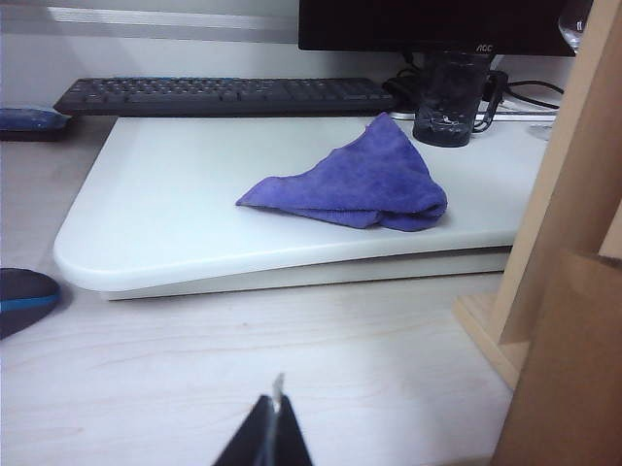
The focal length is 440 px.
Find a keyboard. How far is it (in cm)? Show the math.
Position in the image: (102, 96)
Edges: (61, 97), (392, 97)
Span in pixels = 392 − 61 = 331 px
Real span ≈ 43.2 cm
Depth = focal length × real span ÷ span in pixels = 440 × 43.2 ÷ 331 = 57.4 cm
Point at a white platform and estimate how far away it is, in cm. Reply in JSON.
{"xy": [154, 223], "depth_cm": 35.1}
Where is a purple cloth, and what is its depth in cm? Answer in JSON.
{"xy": [374, 180], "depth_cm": 36.4}
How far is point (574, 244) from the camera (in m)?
0.276
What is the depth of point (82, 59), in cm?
65.9
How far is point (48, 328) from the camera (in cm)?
32.2
